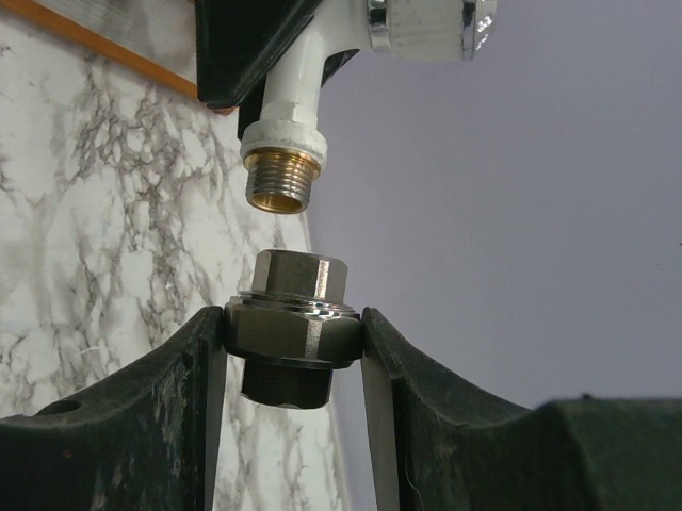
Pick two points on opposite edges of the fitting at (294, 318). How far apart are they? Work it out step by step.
Actual size ≈ 4.3 cm
Opposite edges: (291, 408), (297, 253)
Size in pixels = √((297 − 291)² + (408 − 253)²) = 155 px
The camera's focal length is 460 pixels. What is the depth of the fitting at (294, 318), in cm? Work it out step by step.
Depth = focal length × actual size ÷ size in pixels = 460 × 4.3 ÷ 155 = 12.8 cm
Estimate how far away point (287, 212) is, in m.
0.146
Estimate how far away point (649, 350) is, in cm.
53.9
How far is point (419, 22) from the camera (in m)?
0.136
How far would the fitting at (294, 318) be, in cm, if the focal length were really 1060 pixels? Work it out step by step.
Depth = focal length × actual size ÷ size in pixels = 1060 × 4.3 ÷ 155 = 29.4 cm
